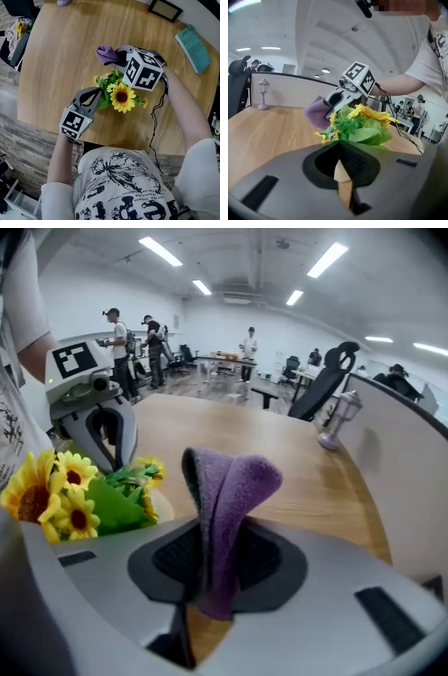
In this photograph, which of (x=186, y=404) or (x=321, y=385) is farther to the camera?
(x=321, y=385)

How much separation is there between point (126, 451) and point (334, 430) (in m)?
0.519

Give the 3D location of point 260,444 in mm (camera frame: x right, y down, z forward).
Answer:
(94, -19, 335)

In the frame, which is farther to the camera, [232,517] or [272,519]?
[272,519]

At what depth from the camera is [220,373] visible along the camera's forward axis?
4.182m

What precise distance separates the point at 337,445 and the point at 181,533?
1.653 feet

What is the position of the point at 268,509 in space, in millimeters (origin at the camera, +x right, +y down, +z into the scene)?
(77, 97, 208)

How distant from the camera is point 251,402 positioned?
99.42 inches

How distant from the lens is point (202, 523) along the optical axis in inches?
3.19

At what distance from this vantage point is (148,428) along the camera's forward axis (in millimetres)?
337

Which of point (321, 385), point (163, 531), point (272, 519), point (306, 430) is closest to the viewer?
point (163, 531)

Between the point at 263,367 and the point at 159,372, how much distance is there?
3555 millimetres

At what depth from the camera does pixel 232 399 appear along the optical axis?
2.517 metres

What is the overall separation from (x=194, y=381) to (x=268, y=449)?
369.2 cm

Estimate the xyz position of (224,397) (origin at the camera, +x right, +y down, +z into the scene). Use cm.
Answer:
(1.3, -112.7, 258.3)

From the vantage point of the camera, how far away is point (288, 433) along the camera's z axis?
1.289 feet

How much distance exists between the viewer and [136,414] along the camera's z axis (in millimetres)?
385

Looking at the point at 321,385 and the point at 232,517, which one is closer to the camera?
the point at 232,517

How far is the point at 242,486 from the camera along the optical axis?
86 millimetres

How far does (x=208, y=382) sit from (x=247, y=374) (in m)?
1.124

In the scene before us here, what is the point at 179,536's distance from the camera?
0.065m

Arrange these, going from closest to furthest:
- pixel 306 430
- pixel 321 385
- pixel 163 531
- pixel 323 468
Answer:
pixel 163 531 → pixel 323 468 → pixel 306 430 → pixel 321 385

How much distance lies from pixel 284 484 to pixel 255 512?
3.52 inches
